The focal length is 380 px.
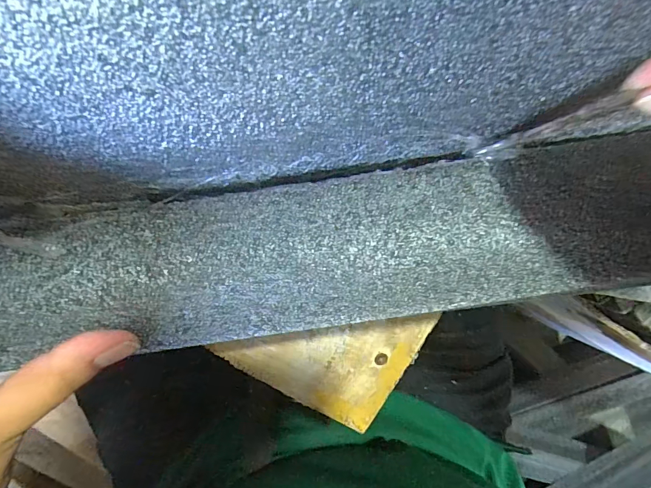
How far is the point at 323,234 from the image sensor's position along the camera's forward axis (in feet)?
0.575

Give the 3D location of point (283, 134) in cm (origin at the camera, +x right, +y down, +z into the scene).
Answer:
(-1.7, -4.4, 15.5)

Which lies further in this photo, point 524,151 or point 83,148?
point 524,151

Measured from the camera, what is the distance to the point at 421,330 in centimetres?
22.4

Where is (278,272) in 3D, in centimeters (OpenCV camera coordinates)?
(-2.1, 1.3, 17.5)

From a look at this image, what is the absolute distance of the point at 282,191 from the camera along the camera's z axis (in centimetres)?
17.6

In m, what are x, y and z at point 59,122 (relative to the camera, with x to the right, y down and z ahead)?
(-0.092, -0.042, 0.136)

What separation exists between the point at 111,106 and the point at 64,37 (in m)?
0.025

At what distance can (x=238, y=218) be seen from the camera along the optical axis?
0.176m

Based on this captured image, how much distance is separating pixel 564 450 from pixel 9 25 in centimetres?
96.3

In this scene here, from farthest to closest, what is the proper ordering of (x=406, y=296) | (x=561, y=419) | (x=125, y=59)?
1. (x=561, y=419)
2. (x=406, y=296)
3. (x=125, y=59)

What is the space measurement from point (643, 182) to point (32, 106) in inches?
9.54

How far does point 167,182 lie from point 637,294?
42.1 centimetres

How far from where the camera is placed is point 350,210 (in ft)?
0.575

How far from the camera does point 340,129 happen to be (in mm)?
156

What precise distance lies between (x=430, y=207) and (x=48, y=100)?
14.9cm

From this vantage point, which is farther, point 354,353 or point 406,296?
point 354,353

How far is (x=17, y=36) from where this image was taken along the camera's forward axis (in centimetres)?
11.0

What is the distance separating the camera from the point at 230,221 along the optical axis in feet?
0.579

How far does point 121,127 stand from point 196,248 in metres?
0.059

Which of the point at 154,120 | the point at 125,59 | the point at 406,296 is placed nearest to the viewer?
the point at 125,59

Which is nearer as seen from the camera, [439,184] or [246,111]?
[246,111]
